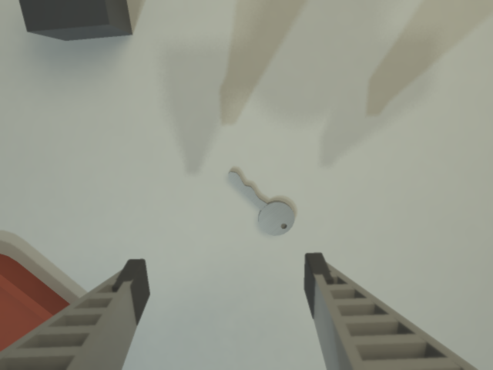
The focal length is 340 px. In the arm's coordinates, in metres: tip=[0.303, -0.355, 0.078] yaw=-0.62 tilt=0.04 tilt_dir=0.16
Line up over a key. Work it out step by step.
Key: at (268, 210)
Where the gripper would land: (227, 217)
Offset right in the image ≈ 0.027 m
Offset up in the image ≈ 0.006 m
Image right, in the arm's axes = (cos(yaw), sin(yaw)) = (cos(-0.62), sin(-0.62)) = (0.814, -0.581)
Image up, in the arm's axes = (-sin(yaw), cos(yaw)) = (0.581, 0.814)
Move = offset right * image right + offset up * image up = 0.027 * (0.814, -0.581) + 0.006 * (0.581, 0.814) = (0.025, -0.011) m
Target = tip + move = (0.303, -0.355) + (0.025, -0.011) = (0.328, -0.366) m
Distance to move = sqrt(0.025^2 + (-0.011)^2) = 0.027 m
Already lined up (within 0.02 m)? 0.027 >= 0.02, so no
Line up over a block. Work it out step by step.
Block: at (76, 18)
Where the gripper would land: (227, 217)
Offset right in the image ≈ -0.062 m
Offset up in the image ≈ 0.114 m
Image right, in the arm's axes = (cos(yaw), sin(yaw)) = (cos(-0.62), sin(-0.62)) = (0.814, -0.581)
Image up, in the arm's axes = (-sin(yaw), cos(yaw)) = (0.581, 0.814)
Move = offset right * image right + offset up * image up = -0.062 * (0.814, -0.581) + 0.114 * (0.581, 0.814) = (0.016, 0.129) m
Target = tip + move = (0.303, -0.355) + (0.016, 0.129) = (0.319, -0.226) m
Distance to move = sqrt(0.016^2 + 0.129^2) = 0.130 m
Already lined up (within 0.02 m)? 0.130 >= 0.02, so no
